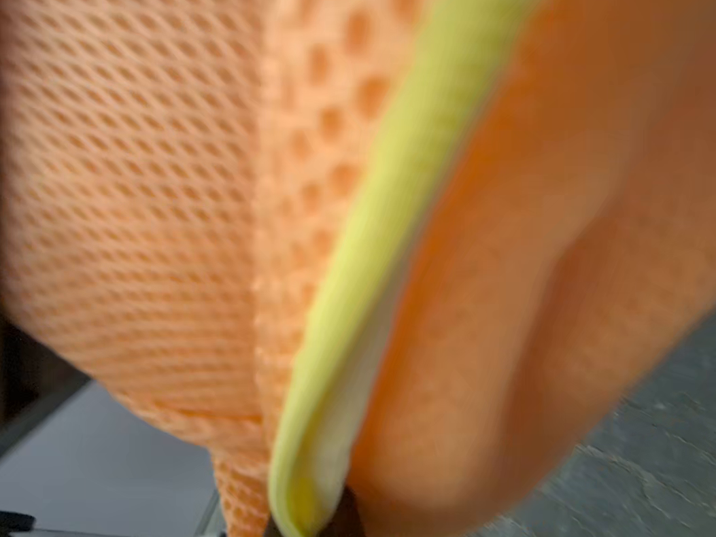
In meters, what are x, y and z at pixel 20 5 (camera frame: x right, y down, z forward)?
(-0.041, -0.030, 0.050)

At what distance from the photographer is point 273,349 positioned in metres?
0.063

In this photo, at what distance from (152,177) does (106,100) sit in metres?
0.010

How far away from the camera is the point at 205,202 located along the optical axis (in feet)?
0.190

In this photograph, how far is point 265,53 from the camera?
1.95 inches

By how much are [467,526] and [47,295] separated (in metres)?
0.080

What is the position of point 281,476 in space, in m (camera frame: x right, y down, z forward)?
(-0.011, 0.028, 0.066)

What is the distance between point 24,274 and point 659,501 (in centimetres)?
35.3

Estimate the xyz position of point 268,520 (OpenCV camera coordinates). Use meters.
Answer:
(-0.016, 0.041, 0.081)

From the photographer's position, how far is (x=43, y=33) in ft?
0.165

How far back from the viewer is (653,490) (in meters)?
0.306

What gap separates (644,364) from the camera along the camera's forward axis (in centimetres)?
7.7

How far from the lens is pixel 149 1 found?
49mm

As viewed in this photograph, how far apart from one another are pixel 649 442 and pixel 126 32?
1.172ft

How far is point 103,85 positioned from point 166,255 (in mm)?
22

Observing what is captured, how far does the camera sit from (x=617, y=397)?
0.265 feet

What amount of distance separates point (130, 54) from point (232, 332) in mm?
38

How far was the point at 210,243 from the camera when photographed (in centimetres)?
6.0
